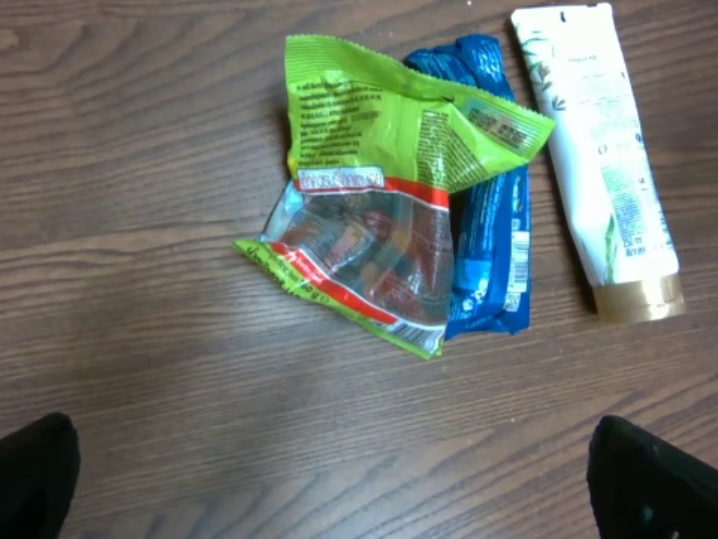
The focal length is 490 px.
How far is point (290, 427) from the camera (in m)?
0.291
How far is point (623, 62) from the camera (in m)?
0.317
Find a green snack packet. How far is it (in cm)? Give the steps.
Position in the image: (403, 135)
Edge pixels: (317, 301), (424, 75)
Span in the image = √((424 - 317)² + (301 - 75)²) = 250 px
True span ≈ 12.7 cm
Distance = focal length · true span / span in the image = 490 · 12.7 / 250 = 24.9 cm
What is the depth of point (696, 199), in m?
0.348
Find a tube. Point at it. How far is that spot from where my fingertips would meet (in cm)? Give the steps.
Where the fingertips would meet: pixel (322, 443), depth ≈ 9.5 cm
Tube: pixel (566, 32), depth ≈ 31.6 cm
Ahead = object depth - fingertip depth = 31.6 - 9.5 = 22.1 cm
Right of the fingertips ≈ 15.8 cm
Down from the fingertips ≈ -19.1 cm
Straight-line distance = √(ahead² + right² + down²) = √(22.1² + 15.8² + (-19.1)²) = 33.2 cm
